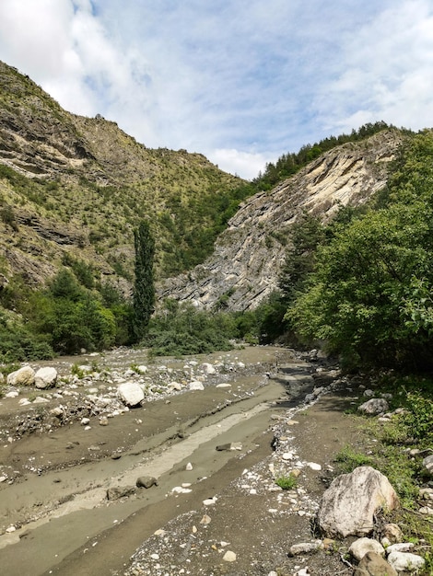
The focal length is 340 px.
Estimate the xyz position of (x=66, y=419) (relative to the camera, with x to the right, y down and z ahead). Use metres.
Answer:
(-4.86, 4.26, 11.20)

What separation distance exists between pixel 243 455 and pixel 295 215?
188 feet

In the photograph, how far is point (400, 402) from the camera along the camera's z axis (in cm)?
1031

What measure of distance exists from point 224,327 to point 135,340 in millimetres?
11540

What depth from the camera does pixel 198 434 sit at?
12.1 metres

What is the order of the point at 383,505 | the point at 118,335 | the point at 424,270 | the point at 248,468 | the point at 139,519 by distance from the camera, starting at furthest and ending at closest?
the point at 118,335 → the point at 424,270 → the point at 248,468 → the point at 139,519 → the point at 383,505

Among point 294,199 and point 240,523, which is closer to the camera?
point 240,523

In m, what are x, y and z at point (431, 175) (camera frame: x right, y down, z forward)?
(8.32, -4.37, 13.34)

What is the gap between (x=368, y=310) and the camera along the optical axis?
1173cm

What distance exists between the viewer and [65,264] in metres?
50.5

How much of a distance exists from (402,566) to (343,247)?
35.7 feet

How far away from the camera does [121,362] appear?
22453mm

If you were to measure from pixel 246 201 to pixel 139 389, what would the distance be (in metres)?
66.3

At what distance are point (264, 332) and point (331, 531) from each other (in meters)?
41.3

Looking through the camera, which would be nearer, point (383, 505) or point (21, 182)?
point (383, 505)

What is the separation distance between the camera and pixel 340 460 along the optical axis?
25.1ft

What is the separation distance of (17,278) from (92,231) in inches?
1126

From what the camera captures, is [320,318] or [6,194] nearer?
[320,318]

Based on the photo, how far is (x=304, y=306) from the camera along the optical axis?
2252cm

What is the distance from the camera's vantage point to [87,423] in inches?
448

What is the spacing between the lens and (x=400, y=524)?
477cm

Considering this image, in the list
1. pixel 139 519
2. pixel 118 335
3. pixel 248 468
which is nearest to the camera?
pixel 139 519

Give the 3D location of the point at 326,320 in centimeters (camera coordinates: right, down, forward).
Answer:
(469, 139, 1469)
